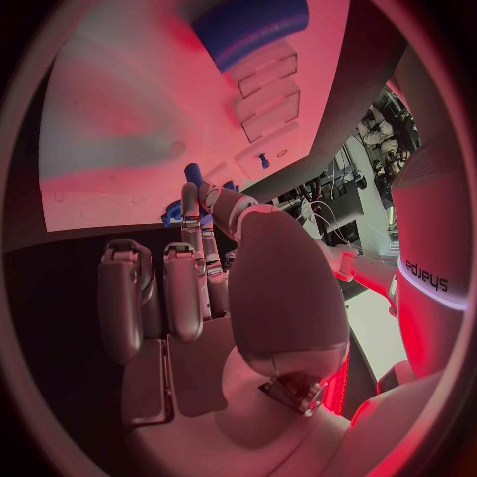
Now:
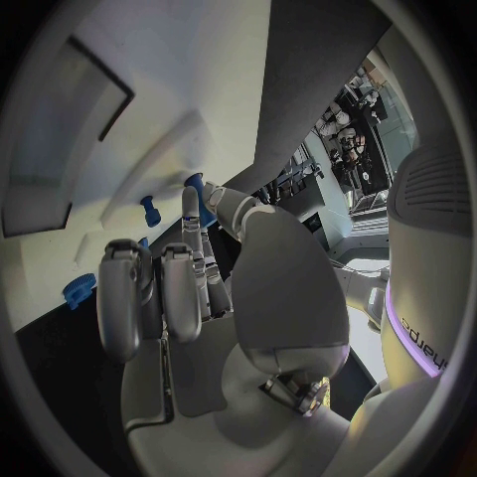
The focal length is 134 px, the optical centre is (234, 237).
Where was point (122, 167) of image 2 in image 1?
[266, 133]
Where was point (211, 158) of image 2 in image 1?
[291, 143]
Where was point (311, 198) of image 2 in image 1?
[350, 204]
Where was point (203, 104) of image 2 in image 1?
[299, 119]
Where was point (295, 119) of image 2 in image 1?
[336, 129]
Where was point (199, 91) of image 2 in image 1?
[300, 114]
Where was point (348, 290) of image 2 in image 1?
[373, 276]
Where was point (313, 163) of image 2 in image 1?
[355, 170]
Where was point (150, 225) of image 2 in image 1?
[263, 166]
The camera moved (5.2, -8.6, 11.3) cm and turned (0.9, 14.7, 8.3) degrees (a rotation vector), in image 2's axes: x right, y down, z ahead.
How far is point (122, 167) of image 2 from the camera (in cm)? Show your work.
In image 1: (266, 133)
Lens distortion: too large to triangulate
Depth ~ 6.1 cm
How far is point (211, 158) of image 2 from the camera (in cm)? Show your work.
In image 1: (291, 143)
Lens distortion: too large to triangulate
Depth ~ 12.6 cm
